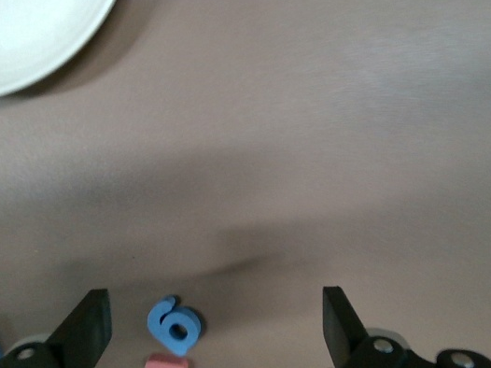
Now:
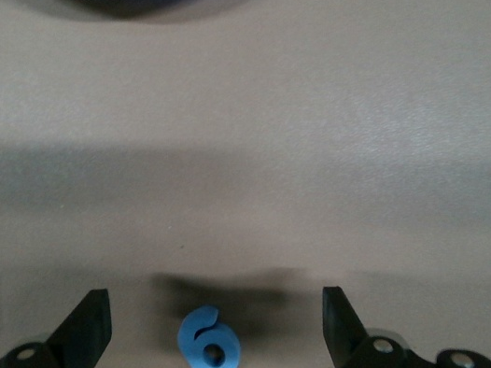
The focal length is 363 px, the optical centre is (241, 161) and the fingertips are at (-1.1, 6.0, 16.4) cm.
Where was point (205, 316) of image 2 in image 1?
[165, 304]
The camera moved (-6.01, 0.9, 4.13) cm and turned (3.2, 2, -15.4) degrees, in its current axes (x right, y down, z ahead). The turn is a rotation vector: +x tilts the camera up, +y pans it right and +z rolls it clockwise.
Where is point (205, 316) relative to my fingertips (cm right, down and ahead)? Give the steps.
Same point in image 1: (165, 304)
Lens distortion: small
Corrected for the turn = (165, 304) rotated by (-3.2, -2, 15.4) degrees = (111, 301)
Disparity in x = 111 - 205 = -94 px
Pixels from centre = 111 - 241 = -130 px
Depth = (focal length * move right - pixels from centre * move ahead) / disparity = (363 * (-6.01) - (-130) * 4.13) / (-94) = (-2181.63 - (-536.9)) / (-94) = -1644.73 / (-94) = 17.5 cm
Right of the camera = (x - centre x) * depth / focal length = (205 - 241) * 17.5 / 363 = -1.7 cm
Down from the camera = (y - centre y) * depth / focal length = (316 - 161) * 17.5 / 363 = 7.5 cm
Offset = (right, down, depth) - fingertips = (-1.7, 7.5, 17.5) - (-1.1, 6.0, 16.4) = (-0.6, 1.5, 1.1) cm
Between the fingers? maybe
